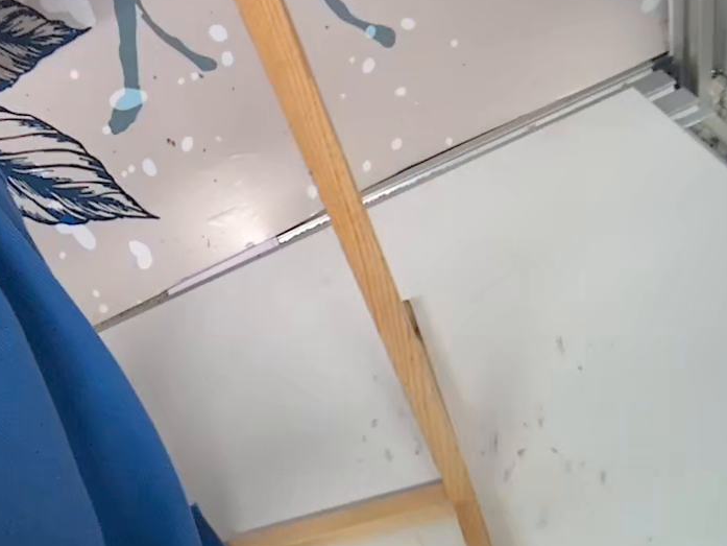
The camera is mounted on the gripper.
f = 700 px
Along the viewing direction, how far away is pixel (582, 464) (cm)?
Roughly 41.5 centimeters
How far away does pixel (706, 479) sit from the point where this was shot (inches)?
Roughly 15.6 inches
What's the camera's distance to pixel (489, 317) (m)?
Roughly 0.499 meters
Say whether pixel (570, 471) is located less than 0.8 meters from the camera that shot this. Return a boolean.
True
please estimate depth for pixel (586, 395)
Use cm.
Roughly 44.2 centimeters
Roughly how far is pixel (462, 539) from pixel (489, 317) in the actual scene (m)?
Roughly 0.148 meters
